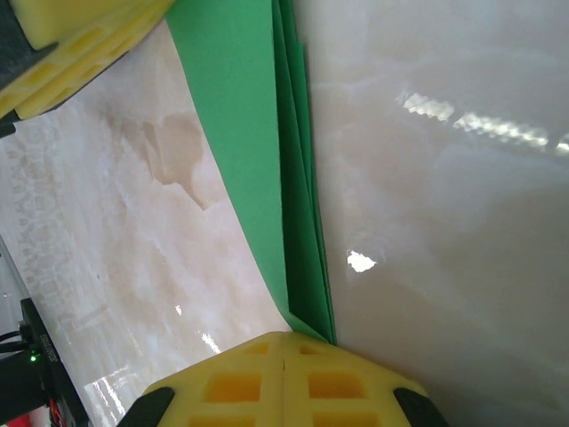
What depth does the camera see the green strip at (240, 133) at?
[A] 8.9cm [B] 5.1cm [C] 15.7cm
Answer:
[A] 8.9cm
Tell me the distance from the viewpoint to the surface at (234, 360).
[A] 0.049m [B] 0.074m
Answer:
[B] 0.074m
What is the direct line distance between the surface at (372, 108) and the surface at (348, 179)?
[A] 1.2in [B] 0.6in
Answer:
[B] 0.6in
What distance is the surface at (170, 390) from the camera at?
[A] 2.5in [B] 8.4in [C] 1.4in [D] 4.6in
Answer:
[A] 2.5in
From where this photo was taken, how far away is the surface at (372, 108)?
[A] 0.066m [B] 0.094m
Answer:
[A] 0.066m
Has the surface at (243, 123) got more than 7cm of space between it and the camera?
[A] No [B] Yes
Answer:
[B] Yes
